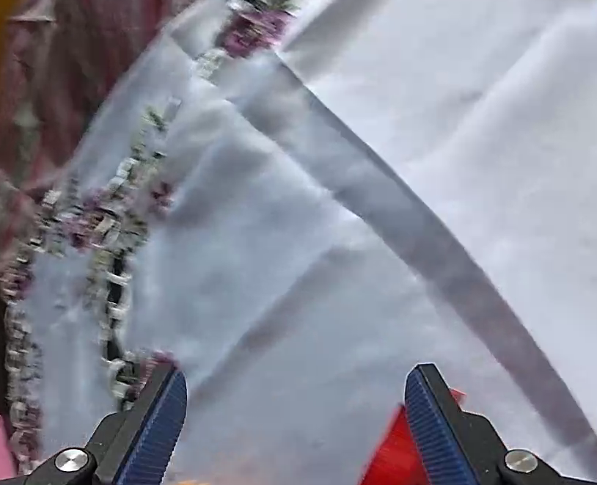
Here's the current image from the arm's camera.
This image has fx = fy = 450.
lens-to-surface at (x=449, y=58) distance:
22.1 cm.
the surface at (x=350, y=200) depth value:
22.8 cm.
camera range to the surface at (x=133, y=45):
48.4 cm.
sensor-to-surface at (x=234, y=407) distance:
22.3 cm.
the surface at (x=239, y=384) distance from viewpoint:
22.7 cm.
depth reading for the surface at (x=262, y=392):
21.7 cm.
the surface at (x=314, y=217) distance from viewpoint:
23.8 cm.
